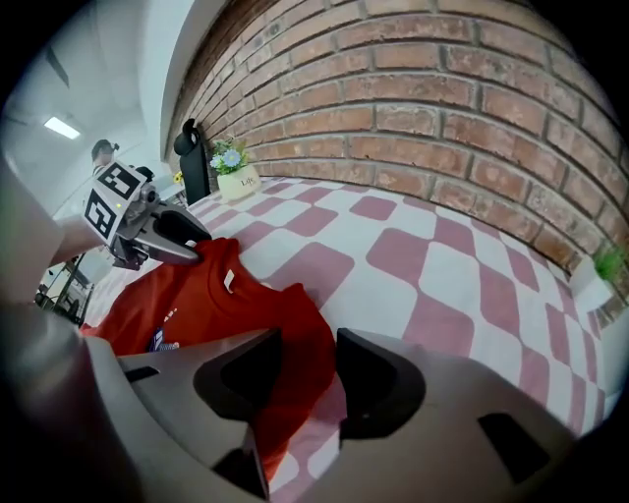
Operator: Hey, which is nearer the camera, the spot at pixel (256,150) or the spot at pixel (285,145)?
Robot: The spot at pixel (285,145) sits closer.
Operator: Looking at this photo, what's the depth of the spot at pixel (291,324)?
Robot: 11 centimetres, roughly.
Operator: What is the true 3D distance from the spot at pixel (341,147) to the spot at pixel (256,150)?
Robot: I'd say 35 centimetres.
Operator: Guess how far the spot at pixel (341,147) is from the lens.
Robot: 29 centimetres or so.
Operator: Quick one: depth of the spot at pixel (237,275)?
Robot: 15 centimetres from the camera.
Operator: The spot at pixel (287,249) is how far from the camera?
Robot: Its depth is about 20 centimetres.
